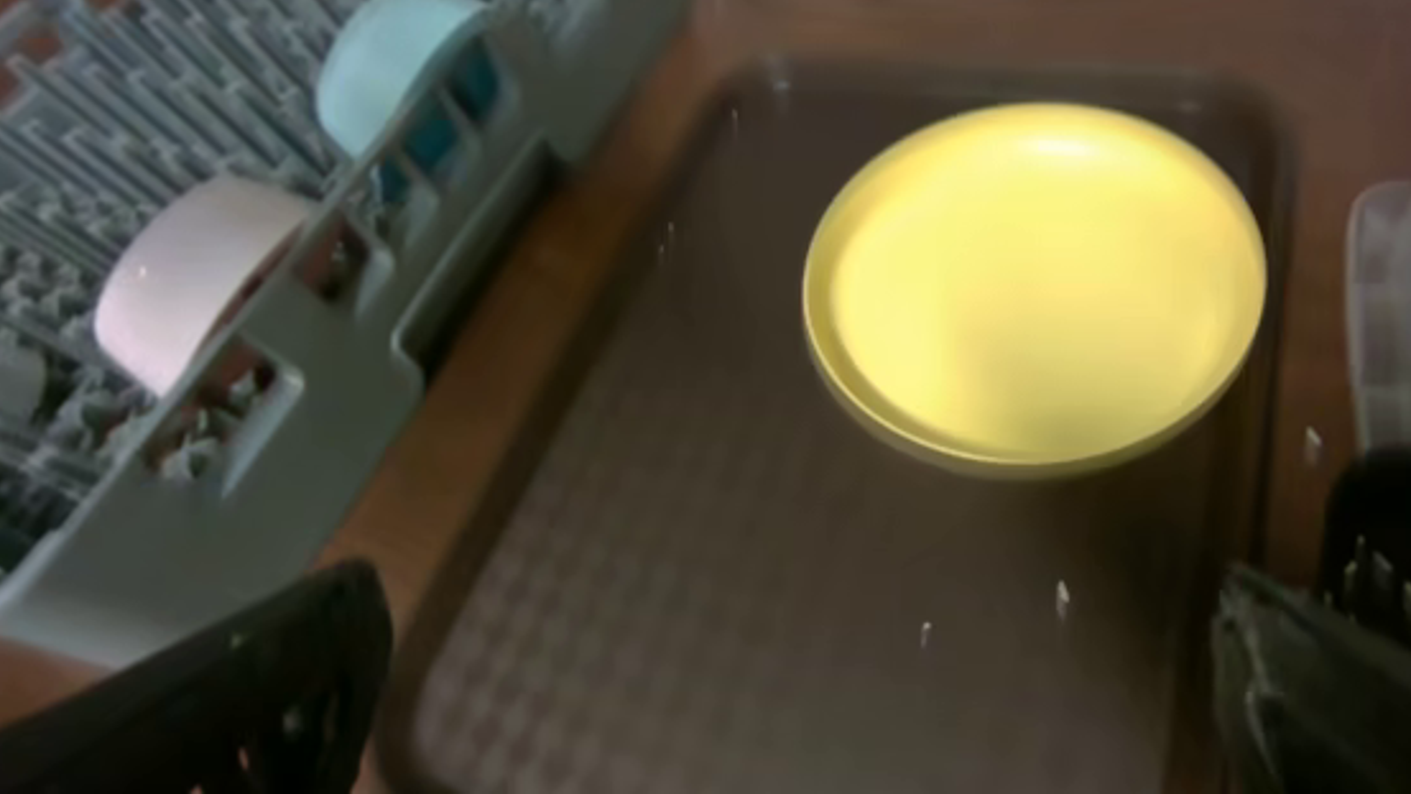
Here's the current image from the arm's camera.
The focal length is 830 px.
The plate located at (1034, 261) is fixed in place; which horizontal direction should the tray located at (761, 611) be shifted to reach it? Answer in JSON.
Answer: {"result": "right"}
Down or up in the picture: which way must the plate located at (1034, 261) go to end up at the tray located at (761, 611)? Answer in JSON.
Answer: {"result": "down"}
Is the plate located at (1034, 261) broader than 18 inches? Answer in JSON.
Answer: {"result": false}
